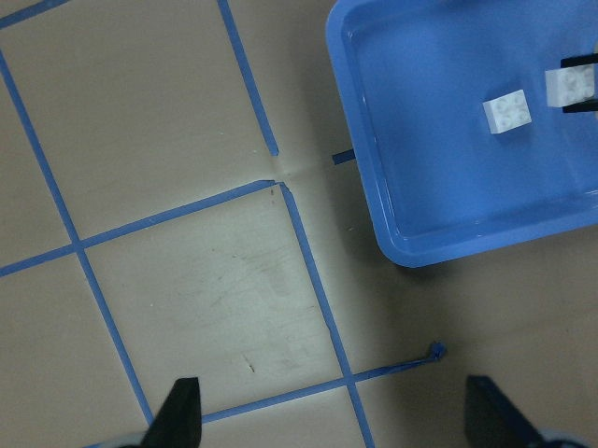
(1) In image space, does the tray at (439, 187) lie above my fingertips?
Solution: yes
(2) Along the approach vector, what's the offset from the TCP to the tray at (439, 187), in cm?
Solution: 29.6 centimetres
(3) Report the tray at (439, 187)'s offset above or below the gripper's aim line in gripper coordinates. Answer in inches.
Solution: up by 2.5 inches
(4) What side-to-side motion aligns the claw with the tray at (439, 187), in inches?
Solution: right by 5.0 inches
